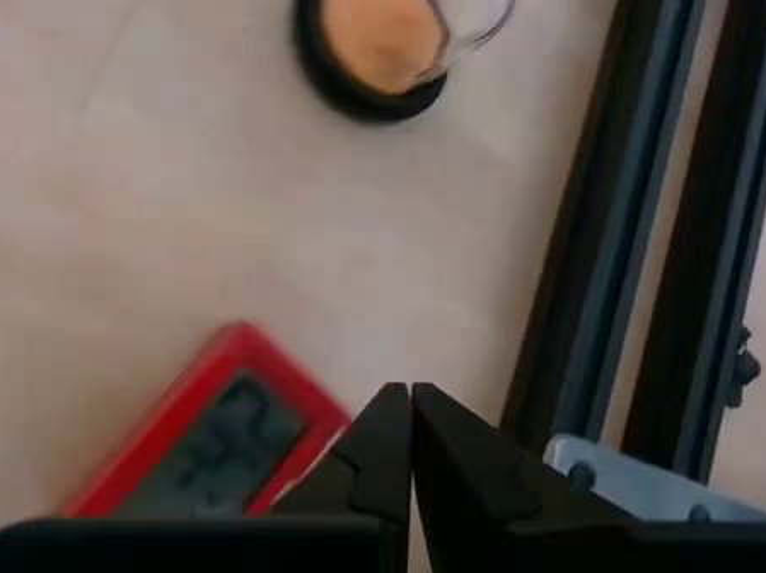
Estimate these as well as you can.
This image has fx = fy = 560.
To slide the red timer seen at (215, 447) horizontally in the image until it touches the black rail seen at (696, 239), which way does the red timer seen at (215, 447) move, left or right?
Answer:
right
Cropping away the half of the image without the black rail seen at (696, 239), which half would be kept, left or right?
Answer:
right
Under the convention that brightness falls off with distance from the lens in a depth image, which object shows up more dimly, the black rail seen at (696, 239) or the red timer seen at (215, 447)?
Answer:
the black rail
Suppose a person claims the red timer seen at (215, 447) is farther from the lens than the black rail seen at (696, 239). Is that person wrong or right?
Answer:
wrong
